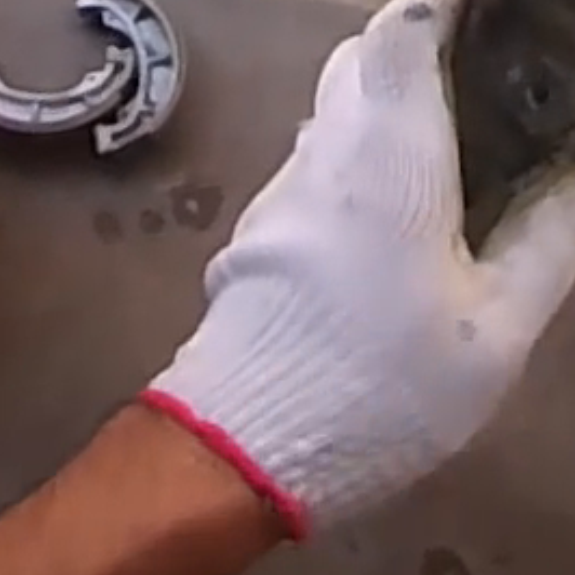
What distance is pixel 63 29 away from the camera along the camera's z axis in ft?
2.624

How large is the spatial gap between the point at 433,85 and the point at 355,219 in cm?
4.3

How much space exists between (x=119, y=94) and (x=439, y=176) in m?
0.459

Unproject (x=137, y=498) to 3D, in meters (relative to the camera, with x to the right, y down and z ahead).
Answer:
(-0.036, 0.051, 0.337)

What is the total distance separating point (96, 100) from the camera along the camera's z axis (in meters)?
0.786

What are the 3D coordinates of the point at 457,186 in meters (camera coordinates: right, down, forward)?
(0.044, -0.026, 0.361)

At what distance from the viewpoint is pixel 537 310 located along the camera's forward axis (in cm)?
35.9

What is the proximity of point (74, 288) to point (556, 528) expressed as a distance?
0.957 ft

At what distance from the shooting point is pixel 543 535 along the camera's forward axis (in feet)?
2.469

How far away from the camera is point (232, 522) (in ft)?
1.114

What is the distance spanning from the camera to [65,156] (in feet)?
2.584

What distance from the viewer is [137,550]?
33.2 cm

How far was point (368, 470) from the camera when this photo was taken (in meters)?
0.351

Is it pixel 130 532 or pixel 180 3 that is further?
pixel 180 3

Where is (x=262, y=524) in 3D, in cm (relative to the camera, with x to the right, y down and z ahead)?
(-0.6, 5.8, 34.3)

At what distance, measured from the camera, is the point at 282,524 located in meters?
0.346

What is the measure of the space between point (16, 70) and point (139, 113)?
3.03 inches

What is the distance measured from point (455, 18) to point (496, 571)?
43.5 cm

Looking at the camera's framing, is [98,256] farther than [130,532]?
Yes

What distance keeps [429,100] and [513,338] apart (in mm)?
66
